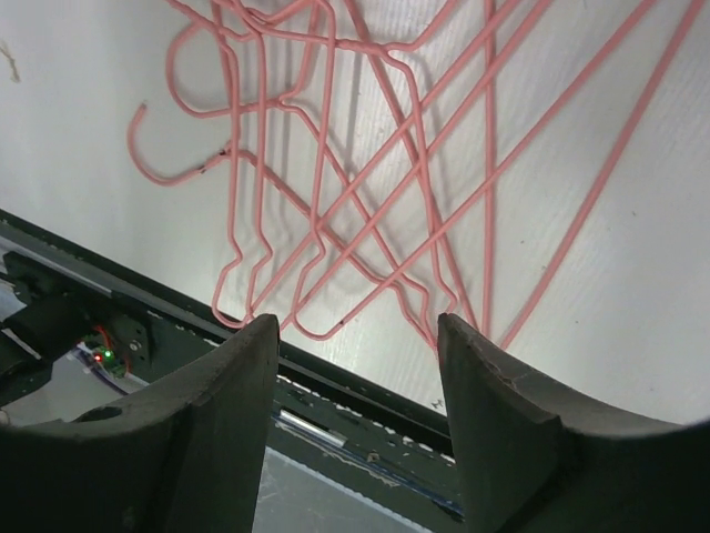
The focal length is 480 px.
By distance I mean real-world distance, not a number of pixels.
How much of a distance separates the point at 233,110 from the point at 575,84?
0.207 meters

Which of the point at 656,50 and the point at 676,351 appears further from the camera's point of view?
the point at 676,351

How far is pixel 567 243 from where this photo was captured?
0.901ft

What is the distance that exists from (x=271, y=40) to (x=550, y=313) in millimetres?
241

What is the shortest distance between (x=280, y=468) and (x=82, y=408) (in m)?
0.329

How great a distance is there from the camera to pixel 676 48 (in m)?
0.211

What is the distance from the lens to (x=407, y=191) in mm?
300

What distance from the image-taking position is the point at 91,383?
61.6 cm

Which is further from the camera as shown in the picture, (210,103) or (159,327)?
(159,327)

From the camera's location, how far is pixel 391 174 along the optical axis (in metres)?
0.300

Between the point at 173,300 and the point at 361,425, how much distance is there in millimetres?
214

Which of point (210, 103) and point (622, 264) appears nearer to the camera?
point (622, 264)

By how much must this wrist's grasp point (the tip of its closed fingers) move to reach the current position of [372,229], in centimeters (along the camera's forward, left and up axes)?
(16.5, -1.1, 4.2)

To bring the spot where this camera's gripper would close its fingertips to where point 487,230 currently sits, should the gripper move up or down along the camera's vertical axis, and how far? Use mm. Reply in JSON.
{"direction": "up", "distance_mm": 39}

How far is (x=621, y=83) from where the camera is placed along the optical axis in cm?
22.6

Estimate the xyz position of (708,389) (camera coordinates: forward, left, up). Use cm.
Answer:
(28.4, -21.4, -7.4)

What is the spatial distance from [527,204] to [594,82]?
0.071 meters

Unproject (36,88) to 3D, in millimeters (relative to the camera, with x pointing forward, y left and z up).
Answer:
(391, 259, 145)

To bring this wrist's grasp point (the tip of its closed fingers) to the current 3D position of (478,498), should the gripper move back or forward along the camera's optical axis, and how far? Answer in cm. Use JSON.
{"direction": "back", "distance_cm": 5.0}

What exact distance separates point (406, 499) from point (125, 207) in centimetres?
37.3

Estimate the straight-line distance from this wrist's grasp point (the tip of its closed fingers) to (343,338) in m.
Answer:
0.243

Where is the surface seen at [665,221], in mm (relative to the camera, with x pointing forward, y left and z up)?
(248, -163, 24)

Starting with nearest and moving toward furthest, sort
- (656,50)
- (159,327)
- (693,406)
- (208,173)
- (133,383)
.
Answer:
(656,50) < (693,406) < (208,173) < (159,327) < (133,383)

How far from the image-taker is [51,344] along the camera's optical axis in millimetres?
477

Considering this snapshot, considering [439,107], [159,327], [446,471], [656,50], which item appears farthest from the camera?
[159,327]

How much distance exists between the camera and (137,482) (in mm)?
57

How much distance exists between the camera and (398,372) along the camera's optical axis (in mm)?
385
